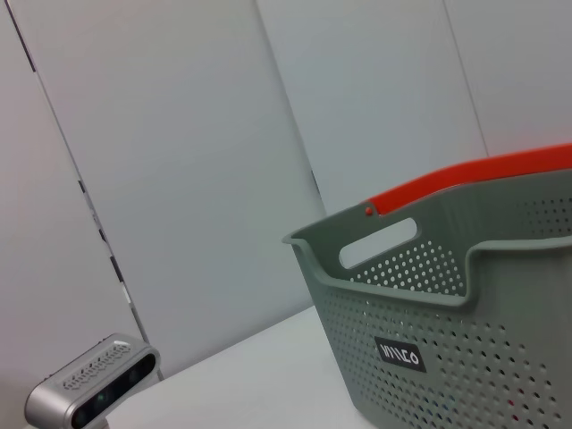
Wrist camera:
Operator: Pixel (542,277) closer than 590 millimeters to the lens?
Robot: yes
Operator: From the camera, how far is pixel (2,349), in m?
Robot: 0.824 meters
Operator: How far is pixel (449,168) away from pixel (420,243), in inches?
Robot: 3.7 inches
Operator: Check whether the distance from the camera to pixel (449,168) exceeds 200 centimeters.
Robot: no
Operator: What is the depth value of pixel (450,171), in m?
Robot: 0.638 meters
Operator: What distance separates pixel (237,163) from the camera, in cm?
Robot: 94.0 centimeters
